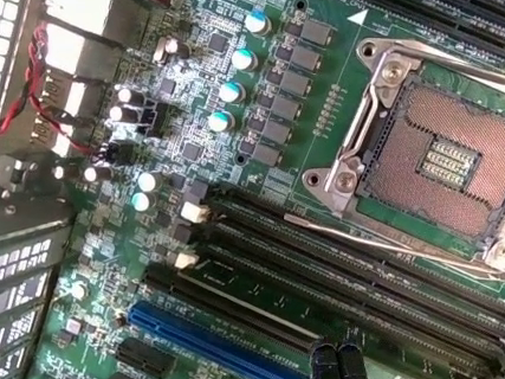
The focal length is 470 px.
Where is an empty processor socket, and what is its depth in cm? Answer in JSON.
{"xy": [445, 162], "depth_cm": 18.6}
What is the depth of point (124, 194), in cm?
21.0
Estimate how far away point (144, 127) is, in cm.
19.3
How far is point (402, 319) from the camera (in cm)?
19.7
